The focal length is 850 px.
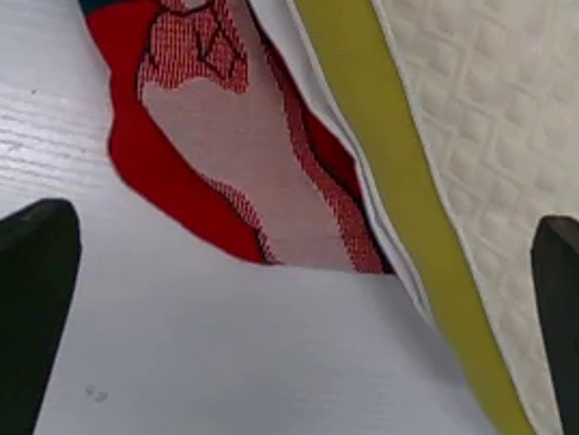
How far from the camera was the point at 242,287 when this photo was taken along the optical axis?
37.3 cm

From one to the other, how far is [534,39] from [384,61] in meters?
0.048

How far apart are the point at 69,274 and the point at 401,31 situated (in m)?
0.138

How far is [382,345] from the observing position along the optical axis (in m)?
0.391

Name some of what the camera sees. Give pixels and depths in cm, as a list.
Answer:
- pillowcase (188, 39): 34.2 cm

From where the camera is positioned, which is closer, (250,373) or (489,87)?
(489,87)

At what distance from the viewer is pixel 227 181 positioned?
13.87 inches

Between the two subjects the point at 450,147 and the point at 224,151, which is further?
the point at 224,151

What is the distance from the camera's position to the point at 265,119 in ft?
1.140

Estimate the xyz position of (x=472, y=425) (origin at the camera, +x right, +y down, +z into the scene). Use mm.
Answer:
(86, 97, 404)

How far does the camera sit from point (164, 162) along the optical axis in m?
0.351

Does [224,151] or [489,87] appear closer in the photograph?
[489,87]

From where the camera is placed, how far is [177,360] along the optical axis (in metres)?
0.366

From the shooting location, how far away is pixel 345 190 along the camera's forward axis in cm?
36.6

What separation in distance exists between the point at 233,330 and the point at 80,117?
0.111 metres

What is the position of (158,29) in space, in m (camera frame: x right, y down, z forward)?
(-0.053, -0.077, 0.341)

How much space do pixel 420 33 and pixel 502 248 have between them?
81 millimetres

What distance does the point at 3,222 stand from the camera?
0.137 metres
